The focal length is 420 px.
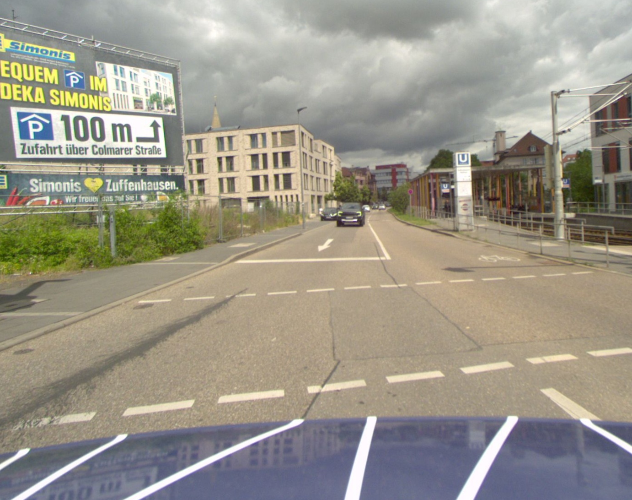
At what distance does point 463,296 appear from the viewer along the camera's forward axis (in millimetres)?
7267

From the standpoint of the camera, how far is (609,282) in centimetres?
772

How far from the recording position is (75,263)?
1184 cm

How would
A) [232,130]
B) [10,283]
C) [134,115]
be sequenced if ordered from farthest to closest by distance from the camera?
1. [232,130]
2. [134,115]
3. [10,283]

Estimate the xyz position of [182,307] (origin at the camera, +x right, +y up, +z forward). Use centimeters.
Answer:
(-223, -95, 775)

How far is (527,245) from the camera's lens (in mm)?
15269

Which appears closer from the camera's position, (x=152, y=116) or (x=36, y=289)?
(x=36, y=289)

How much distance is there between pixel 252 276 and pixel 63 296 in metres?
3.67

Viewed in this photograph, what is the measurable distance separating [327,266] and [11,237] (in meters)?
8.86

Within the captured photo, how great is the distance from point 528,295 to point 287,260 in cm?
773

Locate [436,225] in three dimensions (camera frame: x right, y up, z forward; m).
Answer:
(8.29, 1.67, 27.12)

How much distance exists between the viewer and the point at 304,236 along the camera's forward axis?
22717 mm

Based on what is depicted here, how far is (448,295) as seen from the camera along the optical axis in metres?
7.48

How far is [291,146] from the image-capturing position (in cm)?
6467

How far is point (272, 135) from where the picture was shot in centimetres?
6556

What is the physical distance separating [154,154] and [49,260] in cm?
579

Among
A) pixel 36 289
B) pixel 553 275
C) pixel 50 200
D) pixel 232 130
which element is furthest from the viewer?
pixel 232 130

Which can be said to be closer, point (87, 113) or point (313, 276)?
point (313, 276)

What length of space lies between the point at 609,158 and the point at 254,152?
49.4 metres

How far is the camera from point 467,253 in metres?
13.3

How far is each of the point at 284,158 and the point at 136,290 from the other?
191ft

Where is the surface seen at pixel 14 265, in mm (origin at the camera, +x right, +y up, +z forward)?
(-7787, -315, 12323)
